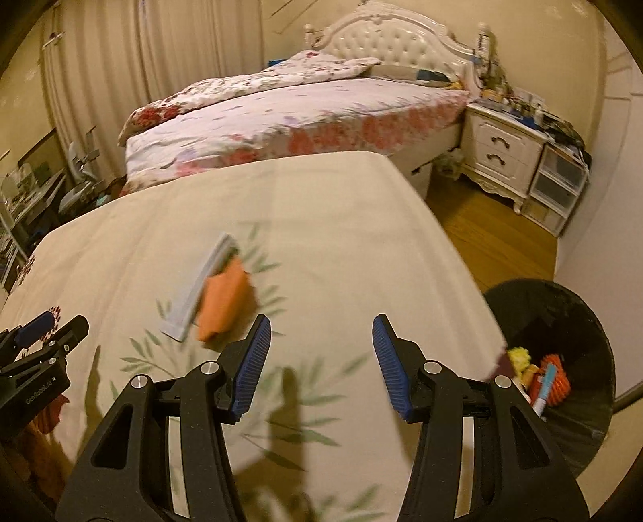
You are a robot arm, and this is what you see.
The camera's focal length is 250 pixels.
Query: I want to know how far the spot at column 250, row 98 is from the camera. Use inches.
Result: Around 34 in
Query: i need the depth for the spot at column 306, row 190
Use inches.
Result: Around 10 in
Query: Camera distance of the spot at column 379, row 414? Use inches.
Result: Around 4 in
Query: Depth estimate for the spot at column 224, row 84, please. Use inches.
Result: Around 51 in
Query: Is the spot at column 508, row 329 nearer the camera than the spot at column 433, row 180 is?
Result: Yes
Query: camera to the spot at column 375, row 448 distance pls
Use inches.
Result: Around 4 in
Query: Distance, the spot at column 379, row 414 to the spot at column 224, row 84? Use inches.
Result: Around 74 in
